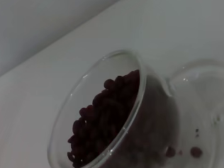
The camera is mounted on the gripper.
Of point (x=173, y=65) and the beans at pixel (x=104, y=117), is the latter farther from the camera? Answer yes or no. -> No
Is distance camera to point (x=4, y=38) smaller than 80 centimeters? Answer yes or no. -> Yes
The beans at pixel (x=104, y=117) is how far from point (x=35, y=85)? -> It's about 25.6 centimeters.
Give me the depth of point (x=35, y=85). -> Roughly 47.0 centimeters.
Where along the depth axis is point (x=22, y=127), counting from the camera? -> Maybe 42.6 centimeters.
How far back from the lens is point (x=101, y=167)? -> I'd say 19.3 centimeters.
